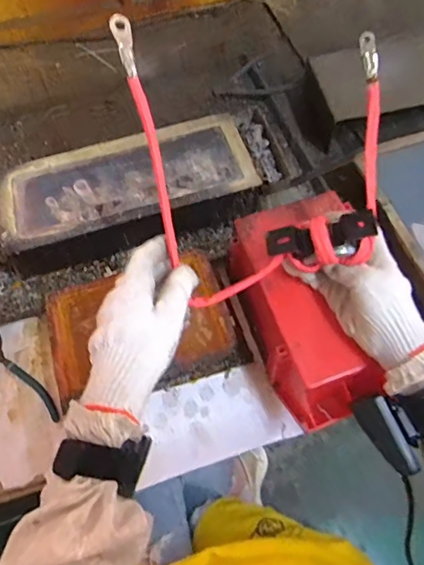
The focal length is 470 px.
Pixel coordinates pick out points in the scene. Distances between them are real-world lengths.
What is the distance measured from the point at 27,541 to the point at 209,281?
32.8 centimetres

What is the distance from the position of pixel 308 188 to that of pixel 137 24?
0.55 m

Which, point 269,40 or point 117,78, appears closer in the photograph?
point 117,78

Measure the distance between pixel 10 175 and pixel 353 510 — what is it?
3.837ft

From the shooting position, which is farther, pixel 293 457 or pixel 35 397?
pixel 293 457

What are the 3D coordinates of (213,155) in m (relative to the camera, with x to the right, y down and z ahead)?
(0.002, -0.180, 0.642)

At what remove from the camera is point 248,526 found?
0.58 metres

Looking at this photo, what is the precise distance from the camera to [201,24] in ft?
3.00

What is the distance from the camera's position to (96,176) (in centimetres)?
62.6

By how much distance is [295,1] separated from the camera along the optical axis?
0.96m

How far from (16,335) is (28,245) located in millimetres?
125

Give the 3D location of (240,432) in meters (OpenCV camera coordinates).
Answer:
(0.032, 0.166, 0.567)

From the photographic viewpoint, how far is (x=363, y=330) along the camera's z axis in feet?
1.51

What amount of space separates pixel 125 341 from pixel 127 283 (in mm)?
51

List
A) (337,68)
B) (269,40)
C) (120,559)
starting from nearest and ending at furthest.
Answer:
1. (120,559)
2. (337,68)
3. (269,40)

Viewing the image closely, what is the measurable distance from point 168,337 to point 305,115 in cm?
61.0

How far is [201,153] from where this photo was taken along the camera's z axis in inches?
25.37

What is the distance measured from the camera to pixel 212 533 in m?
0.58

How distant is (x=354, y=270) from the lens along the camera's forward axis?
1.500 ft

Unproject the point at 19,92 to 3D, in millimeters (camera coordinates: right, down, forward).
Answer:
(-362, -359, 835)

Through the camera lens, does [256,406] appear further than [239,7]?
No

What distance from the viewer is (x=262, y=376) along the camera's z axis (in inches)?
23.32

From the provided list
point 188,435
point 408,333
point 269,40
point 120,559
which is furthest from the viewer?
point 269,40
